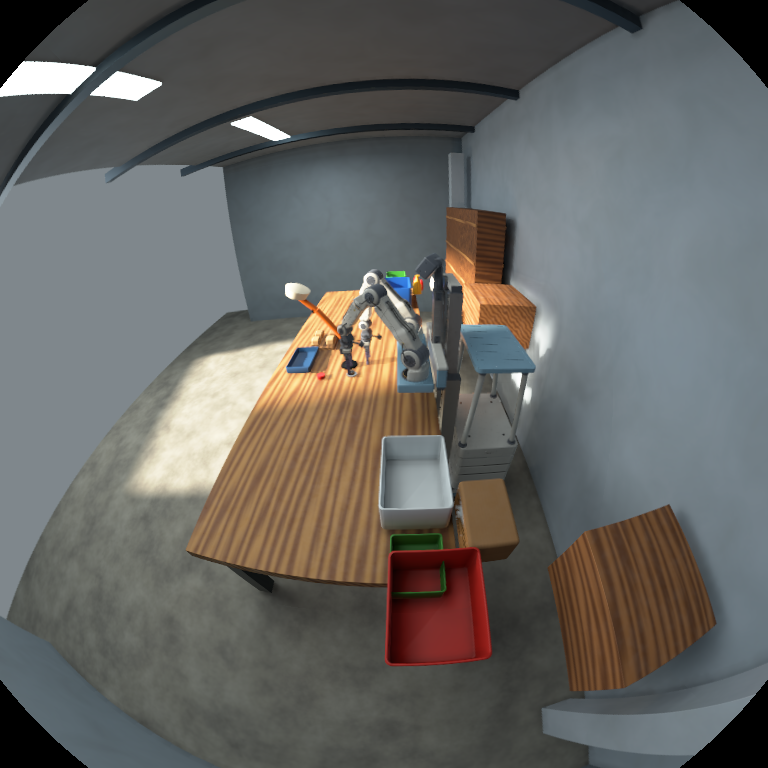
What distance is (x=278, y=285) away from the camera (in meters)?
4.685

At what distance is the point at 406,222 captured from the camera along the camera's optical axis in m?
4.039

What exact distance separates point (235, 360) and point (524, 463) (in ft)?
12.663

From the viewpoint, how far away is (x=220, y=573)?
147.2cm

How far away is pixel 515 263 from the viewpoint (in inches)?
88.43

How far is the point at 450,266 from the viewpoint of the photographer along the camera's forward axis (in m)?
3.460

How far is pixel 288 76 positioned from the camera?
44.32 inches

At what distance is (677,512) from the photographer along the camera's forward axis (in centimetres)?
61.3

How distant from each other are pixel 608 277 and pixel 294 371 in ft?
6.504

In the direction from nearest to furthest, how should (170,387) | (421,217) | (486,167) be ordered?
(486,167)
(170,387)
(421,217)

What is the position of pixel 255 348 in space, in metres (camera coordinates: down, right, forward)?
(-0.539, -1.952, 4.123)

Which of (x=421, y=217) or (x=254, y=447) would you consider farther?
(x=421, y=217)

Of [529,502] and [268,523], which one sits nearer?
[268,523]

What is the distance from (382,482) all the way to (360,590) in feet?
3.184

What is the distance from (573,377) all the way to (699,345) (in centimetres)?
93.3

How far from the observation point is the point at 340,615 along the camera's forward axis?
131.4cm

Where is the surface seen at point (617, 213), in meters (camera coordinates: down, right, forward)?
(-0.793, 1.087, 0.883)

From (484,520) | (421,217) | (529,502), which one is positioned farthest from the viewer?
(421,217)

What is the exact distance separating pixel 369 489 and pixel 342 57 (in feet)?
8.235

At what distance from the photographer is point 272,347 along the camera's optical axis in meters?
4.103

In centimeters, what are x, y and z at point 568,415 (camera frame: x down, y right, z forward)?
(19.5, 114.4, 155.6)

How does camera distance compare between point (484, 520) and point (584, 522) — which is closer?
point (484, 520)

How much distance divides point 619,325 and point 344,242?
4.155 meters
